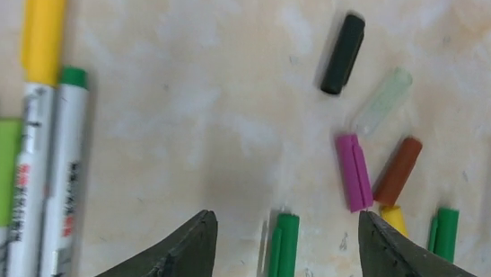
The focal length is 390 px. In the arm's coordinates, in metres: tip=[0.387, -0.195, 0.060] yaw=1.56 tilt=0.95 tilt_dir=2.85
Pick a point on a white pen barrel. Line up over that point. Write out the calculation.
White pen barrel: at (71, 95)
Going straight down, the gripper lands at: (253, 212)
Error right in the image ~ -0.079 m
Error up in the image ~ 0.048 m
Image right, in the arm's axes = (cos(yaw), sin(yaw)) = (cos(1.56), sin(1.56)) = (0.011, 1.000)
Image up, in the arm's axes = (-sin(yaw), cos(yaw)) = (-1.000, 0.011)
Move = error right * image right + error up * image up = -0.079 * (0.011, 1.000) + 0.048 * (-1.000, 0.011) = (-0.049, -0.078) m
Goal = tip + move = (0.387, -0.195) + (-0.049, -0.078) = (0.338, -0.273) m
Distance to move = sqrt((-0.049)**2 + (-0.078)**2) = 0.092 m
Already lined up (within 0.02 m)? 0.092 >= 0.02, so no
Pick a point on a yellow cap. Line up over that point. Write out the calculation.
Yellow cap: at (39, 48)
Going straight down, the gripper lands at: (253, 212)
Error right in the image ~ -0.090 m
Error up in the image ~ 0.066 m
Image right, in the arm's axes = (cos(yaw), sin(yaw)) = (cos(1.56), sin(1.56)) = (0.011, 1.000)
Image up, in the arm's axes = (-sin(yaw), cos(yaw)) = (-1.000, 0.011)
Move = error right * image right + error up * image up = -0.090 * (0.011, 1.000) + 0.066 * (-1.000, 0.011) = (-0.067, -0.089) m
Goal = tip + move = (0.387, -0.195) + (-0.067, -0.089) = (0.320, -0.284) m
Distance to move = sqrt((-0.067)**2 + (-0.089)**2) = 0.111 m
Already lined up (within 0.02 m)? 0.111 >= 0.02, so no
